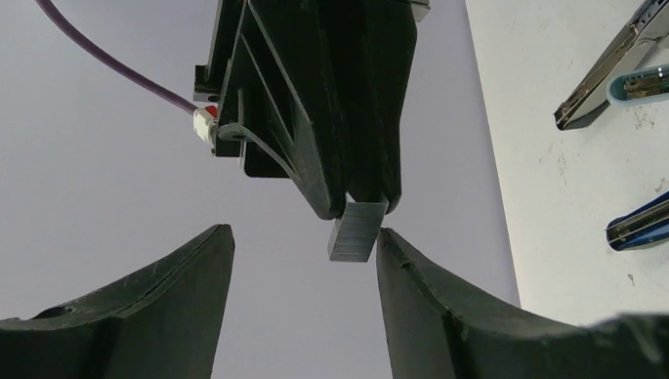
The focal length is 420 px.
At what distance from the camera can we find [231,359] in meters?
0.662

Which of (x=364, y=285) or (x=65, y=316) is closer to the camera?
(x=65, y=316)

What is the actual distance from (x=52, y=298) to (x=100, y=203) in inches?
6.96

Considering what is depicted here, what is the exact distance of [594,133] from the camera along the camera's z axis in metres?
0.451

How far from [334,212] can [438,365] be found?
0.177ft

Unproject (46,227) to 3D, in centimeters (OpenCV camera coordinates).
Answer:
(-51.7, 6.7, 73.1)

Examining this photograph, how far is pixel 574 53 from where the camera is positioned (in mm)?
475

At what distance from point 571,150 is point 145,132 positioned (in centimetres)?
69.0

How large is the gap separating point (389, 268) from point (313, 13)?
0.284 ft

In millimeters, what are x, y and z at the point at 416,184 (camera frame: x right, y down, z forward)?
(142, -9, 742)

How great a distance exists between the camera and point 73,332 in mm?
55

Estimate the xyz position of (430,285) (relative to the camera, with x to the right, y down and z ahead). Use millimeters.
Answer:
(21, 21, 92)

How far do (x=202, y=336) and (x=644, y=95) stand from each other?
327 mm

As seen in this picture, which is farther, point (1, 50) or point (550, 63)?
point (1, 50)

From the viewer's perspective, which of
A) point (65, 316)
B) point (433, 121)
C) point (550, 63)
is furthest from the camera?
point (433, 121)

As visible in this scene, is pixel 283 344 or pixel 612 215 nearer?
pixel 612 215

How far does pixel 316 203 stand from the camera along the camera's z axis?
126 millimetres

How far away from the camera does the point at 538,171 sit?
585mm

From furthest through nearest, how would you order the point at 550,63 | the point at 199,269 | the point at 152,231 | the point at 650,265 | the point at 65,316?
the point at 152,231, the point at 550,63, the point at 650,265, the point at 199,269, the point at 65,316

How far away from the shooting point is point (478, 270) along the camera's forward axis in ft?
2.298

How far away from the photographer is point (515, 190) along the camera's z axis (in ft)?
2.196

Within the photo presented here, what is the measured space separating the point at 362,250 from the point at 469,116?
0.702 meters

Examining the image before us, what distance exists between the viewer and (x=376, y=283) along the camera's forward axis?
2.277ft
